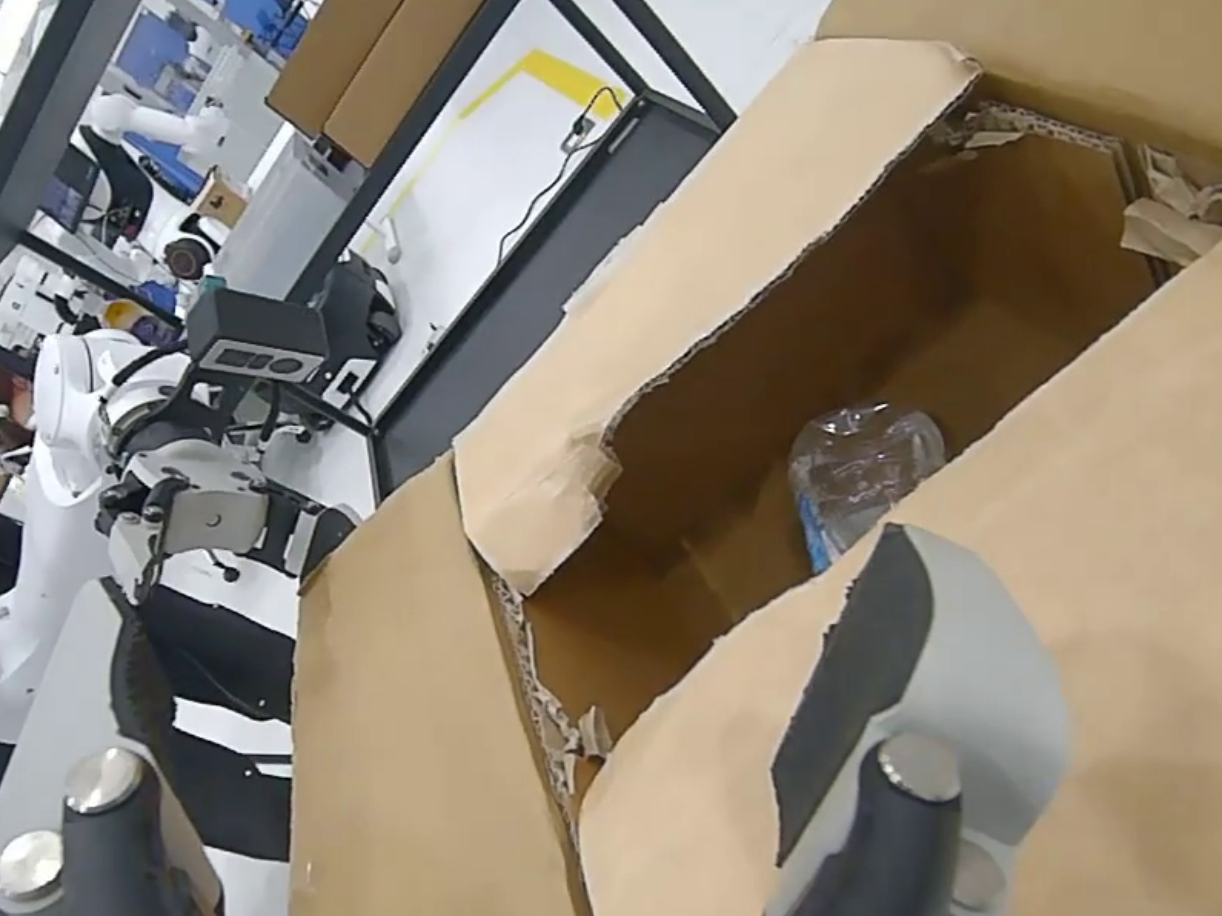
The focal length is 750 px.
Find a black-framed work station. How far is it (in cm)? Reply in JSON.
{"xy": [649, 148], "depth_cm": 113.0}
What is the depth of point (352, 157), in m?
0.806
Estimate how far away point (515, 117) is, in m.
2.497
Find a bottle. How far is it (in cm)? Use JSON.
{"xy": [855, 458], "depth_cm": 32.6}
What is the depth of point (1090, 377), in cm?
16.5
